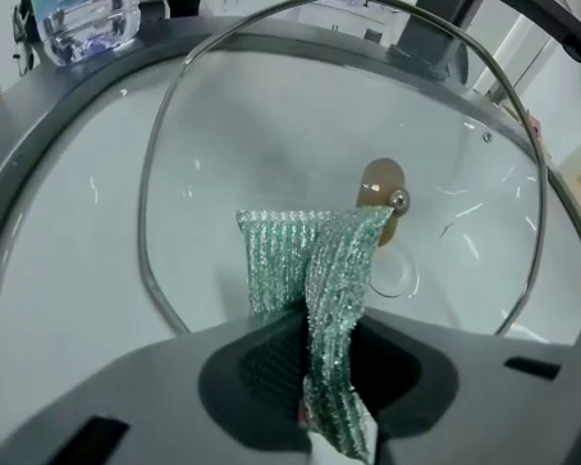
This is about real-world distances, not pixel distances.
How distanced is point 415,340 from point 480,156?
0.234 metres

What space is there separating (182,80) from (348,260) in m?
0.144

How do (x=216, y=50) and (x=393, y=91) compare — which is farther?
(x=393, y=91)

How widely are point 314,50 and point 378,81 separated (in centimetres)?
5.3

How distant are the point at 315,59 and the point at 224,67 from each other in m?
0.061

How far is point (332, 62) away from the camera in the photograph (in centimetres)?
10.1

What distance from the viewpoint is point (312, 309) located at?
0.299 feet

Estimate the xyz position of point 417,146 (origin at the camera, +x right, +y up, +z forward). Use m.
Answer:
(0.118, 0.080, 0.145)

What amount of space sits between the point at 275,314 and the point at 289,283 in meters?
0.017

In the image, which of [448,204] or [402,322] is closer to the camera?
[402,322]

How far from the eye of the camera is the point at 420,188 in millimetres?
174

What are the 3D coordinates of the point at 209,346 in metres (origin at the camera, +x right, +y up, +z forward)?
(-0.031, -0.042, 0.066)

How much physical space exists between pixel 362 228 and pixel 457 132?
0.172m

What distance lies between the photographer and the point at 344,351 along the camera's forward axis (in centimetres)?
8.5

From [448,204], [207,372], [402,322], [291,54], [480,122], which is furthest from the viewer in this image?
[448,204]

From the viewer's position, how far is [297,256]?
0.099m

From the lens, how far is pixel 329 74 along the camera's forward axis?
10.7 centimetres

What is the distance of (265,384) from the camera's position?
0.070 metres

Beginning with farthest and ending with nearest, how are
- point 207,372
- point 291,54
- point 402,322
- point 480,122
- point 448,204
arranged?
point 448,204 > point 480,122 > point 291,54 > point 402,322 > point 207,372

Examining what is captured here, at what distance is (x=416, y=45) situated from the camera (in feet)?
0.335

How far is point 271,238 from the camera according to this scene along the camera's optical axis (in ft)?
0.329

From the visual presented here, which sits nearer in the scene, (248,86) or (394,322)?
(394,322)

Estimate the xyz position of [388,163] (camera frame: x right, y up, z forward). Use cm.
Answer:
(7.6, 5.4, 13.3)
